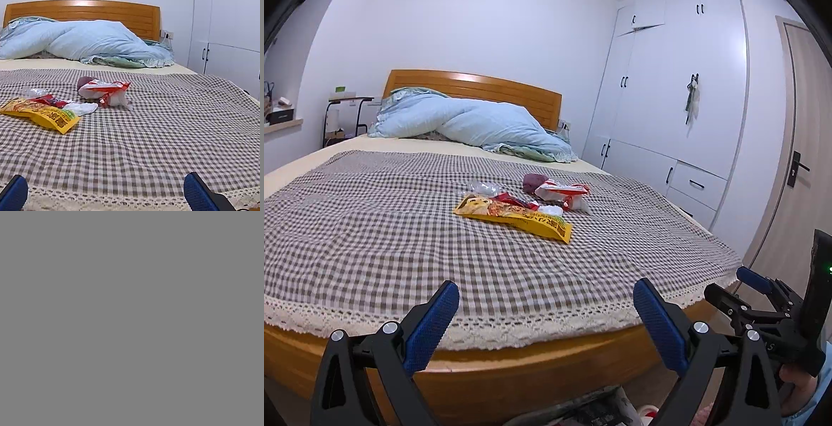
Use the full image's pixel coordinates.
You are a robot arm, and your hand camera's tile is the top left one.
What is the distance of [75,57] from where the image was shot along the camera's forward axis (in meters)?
1.27

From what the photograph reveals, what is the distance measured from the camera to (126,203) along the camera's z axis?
21.4 cm

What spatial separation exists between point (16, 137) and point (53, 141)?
0.07 metres

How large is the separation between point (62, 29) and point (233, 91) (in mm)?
1270

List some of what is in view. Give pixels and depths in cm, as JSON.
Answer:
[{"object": "yellow wrapper", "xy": [41, 115], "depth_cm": 33.9}]

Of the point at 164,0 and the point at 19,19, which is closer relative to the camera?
the point at 19,19

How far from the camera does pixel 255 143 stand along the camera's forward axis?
15.22 inches

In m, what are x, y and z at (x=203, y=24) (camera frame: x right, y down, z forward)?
(0.813, -0.882, 1.888)

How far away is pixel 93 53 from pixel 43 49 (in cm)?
52.2

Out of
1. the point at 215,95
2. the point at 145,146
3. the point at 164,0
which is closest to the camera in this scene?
the point at 145,146

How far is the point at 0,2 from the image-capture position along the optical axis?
1.67 metres

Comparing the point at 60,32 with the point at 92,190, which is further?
the point at 60,32

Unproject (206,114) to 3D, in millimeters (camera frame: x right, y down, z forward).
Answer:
(212, 23, 516)

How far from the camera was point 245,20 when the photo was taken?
4.023ft

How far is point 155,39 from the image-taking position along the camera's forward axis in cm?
205.4

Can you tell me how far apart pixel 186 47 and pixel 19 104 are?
7.144ft

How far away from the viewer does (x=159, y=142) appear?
35.6 centimetres

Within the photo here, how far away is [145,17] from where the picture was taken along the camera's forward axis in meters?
1.99
